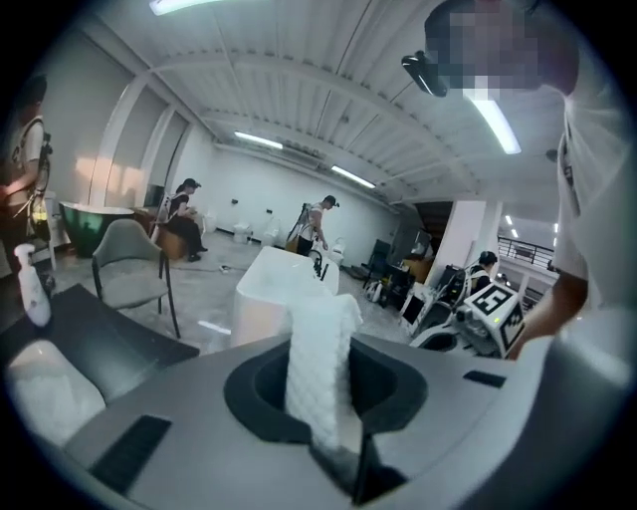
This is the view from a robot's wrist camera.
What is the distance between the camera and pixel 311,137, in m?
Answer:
2.683 m
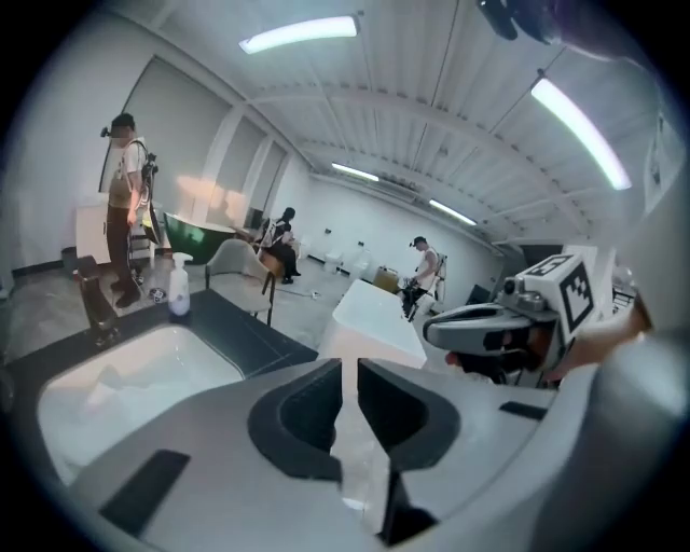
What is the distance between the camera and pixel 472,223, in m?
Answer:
3.044 m
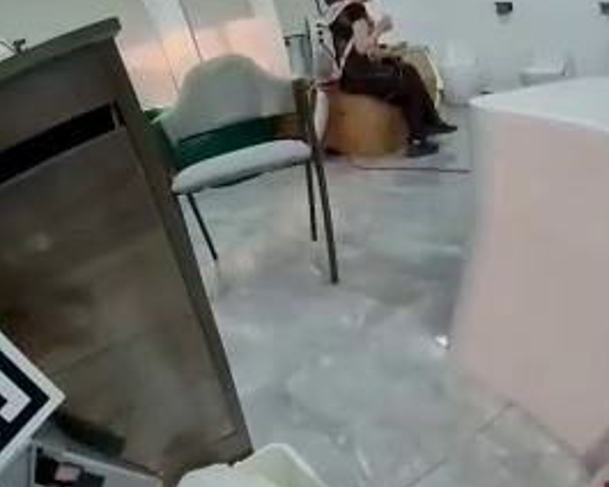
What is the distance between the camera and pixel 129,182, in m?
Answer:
0.309 m
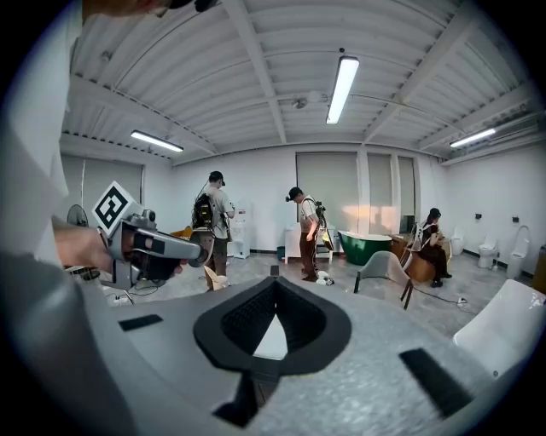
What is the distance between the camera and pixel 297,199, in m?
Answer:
1.912 m
